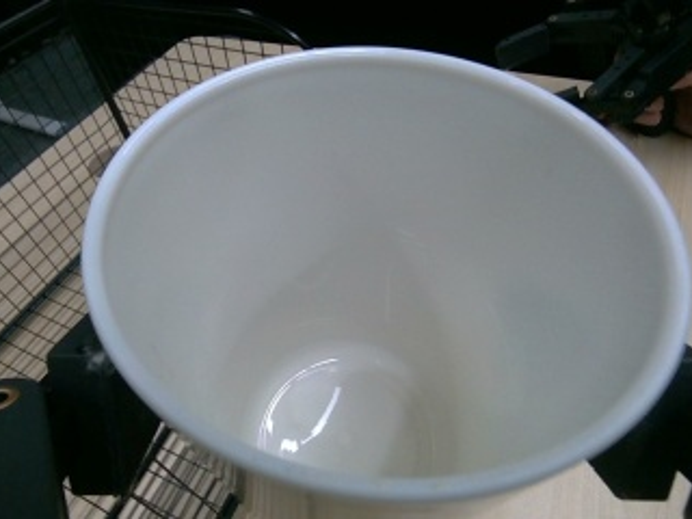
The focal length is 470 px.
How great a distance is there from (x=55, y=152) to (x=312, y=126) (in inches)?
19.20

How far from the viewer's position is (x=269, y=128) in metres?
0.074

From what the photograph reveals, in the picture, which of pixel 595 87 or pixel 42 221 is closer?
pixel 595 87

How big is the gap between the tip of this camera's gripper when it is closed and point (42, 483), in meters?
0.076

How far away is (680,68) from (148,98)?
482mm

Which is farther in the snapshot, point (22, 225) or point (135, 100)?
point (135, 100)

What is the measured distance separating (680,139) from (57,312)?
0.508m

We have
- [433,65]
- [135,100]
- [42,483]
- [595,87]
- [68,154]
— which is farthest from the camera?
[135,100]

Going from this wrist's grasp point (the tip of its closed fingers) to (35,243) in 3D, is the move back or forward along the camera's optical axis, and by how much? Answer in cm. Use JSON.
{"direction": "forward", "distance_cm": 25.7}

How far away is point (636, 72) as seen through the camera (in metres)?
0.325

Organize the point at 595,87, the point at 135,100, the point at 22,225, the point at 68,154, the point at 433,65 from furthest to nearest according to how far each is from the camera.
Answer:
the point at 135,100 > the point at 68,154 > the point at 22,225 > the point at 595,87 > the point at 433,65

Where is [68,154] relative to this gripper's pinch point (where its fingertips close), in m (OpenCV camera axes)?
(-0.274, -0.111, 0.326)

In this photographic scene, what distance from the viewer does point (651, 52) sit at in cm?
32.6

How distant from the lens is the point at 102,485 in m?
0.068

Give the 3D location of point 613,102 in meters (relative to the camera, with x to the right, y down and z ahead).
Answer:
(0.177, -0.105, 0.327)

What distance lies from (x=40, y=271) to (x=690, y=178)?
0.508 m

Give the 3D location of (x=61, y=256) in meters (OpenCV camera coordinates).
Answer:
(-0.230, -0.003, 0.361)

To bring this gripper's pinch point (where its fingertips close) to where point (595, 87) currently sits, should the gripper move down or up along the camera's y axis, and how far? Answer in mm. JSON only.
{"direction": "up", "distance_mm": 124}

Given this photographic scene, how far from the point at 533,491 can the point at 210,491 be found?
0.541ft

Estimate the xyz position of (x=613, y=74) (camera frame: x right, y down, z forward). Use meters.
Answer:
(0.179, -0.125, 0.331)

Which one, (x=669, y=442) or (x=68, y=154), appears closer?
(x=669, y=442)

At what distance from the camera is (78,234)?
1.228ft

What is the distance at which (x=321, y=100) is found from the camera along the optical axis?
74 millimetres

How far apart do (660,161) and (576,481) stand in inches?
10.85

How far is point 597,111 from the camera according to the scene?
333 millimetres

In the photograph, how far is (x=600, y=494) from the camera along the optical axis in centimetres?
24.0

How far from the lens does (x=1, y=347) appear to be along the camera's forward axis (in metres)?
0.307
